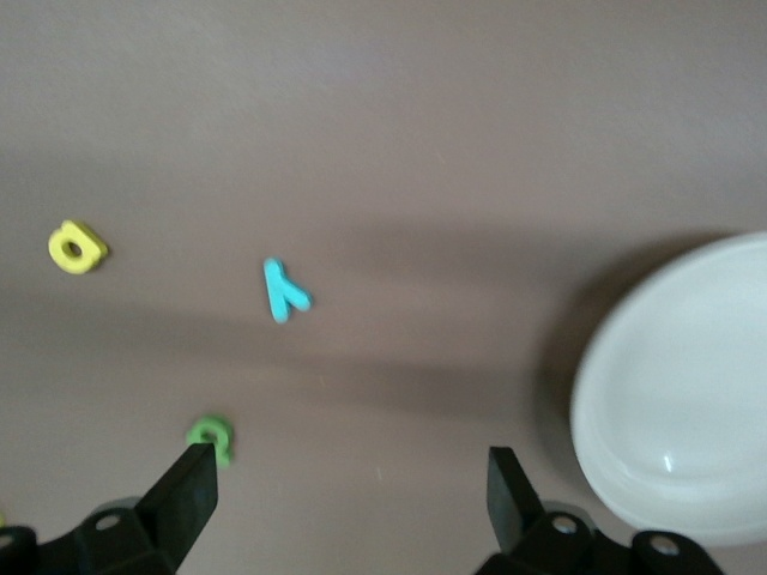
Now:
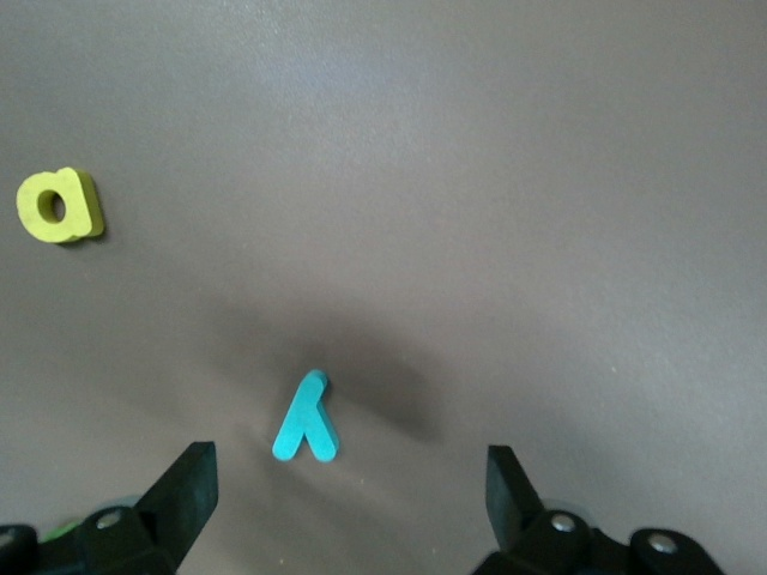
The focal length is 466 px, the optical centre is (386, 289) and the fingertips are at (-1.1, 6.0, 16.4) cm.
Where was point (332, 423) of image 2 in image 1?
[298, 283]
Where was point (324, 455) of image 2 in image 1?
[303, 306]
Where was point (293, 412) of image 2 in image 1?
[270, 287]
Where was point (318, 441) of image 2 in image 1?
[294, 298]
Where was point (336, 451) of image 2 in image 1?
[309, 300]
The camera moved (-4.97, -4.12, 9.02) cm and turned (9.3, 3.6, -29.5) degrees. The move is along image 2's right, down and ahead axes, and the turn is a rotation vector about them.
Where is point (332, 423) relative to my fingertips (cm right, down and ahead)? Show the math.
Same point in image 1: (298, 283)
Lens distortion: small
Without the rotation = (298, 283) rotated by (-9.3, -3.6, 29.5) degrees = (264, 305)
Disparity in y = 305 - 423 = -118 px
Pixels from centre = 305 - 289 = 16 px
Depth = (focal length * move down - pixels from centre * move ahead) / disparity = (466 * (-4.12) - 16 * 9.02) / (-118) = (-1919.92 - 144.32) / (-118) = -2064.24 / (-118) = 17.5 cm
Right of the camera = (x - centre x) * depth / focal length = (332 - 386) * 17.5 / 466 = -2.0 cm
Down from the camera = (y - centre y) * depth / focal length = (423 - 289) * 17.5 / 466 = 5.0 cm
Offset = (right, down, depth) - fingertips = (-2.0, 5.0, 17.5) - (-1.1, 6.0, 16.4) = (-0.9, -1.0, 1.1) cm
Between the fingers? maybe
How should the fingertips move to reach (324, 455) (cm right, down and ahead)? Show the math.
Same point in image 1: (303, 306)
Lens distortion: small
Without the rotation = (303, 306) rotated by (-9.3, -3.6, 29.5) degrees = (256, 328)
Disparity in y = 328 - 455 = -127 px
Pixels from centre = 328 - 289 = 39 px
Depth = (focal length * move down - pixels from centre * move ahead) / disparity = (466 * (-4.12) - 39 * 9.02) / (-127) = (-1919.92 - 351.78) / (-127) = -2271.7 / (-127) = 17.9 cm
Right of the camera = (x - centre x) * depth / focal length = (324 - 386) * 17.9 / 466 = -2.4 cm
Down from the camera = (y - centre y) * depth / focal length = (455 - 289) * 17.9 / 466 = 6.4 cm
Offset = (right, down, depth) - fingertips = (-2.4, 6.4, 17.9) - (-1.1, 6.0, 16.4) = (-1.3, 0.4, 1.5) cm
Between the fingers? maybe
